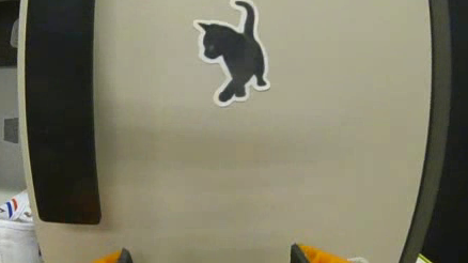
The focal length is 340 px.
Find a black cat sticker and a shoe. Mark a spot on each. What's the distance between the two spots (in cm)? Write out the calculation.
Black cat sticker: at (228, 44), depth: about 16.9 cm
Shoe: at (10, 250), depth: about 19.1 cm
Gap in the image plane: about 21.7 cm
Depth gap = 19.1 - 16.9 = 2.2 cm
Total distance = sqrt(gap in the image plane^2 + depth gap^2) = sqrt(21.7^2 + 2.2^2) = 21.8 cm
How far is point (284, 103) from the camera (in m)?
0.175
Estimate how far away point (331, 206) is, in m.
0.182
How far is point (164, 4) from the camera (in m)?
0.164
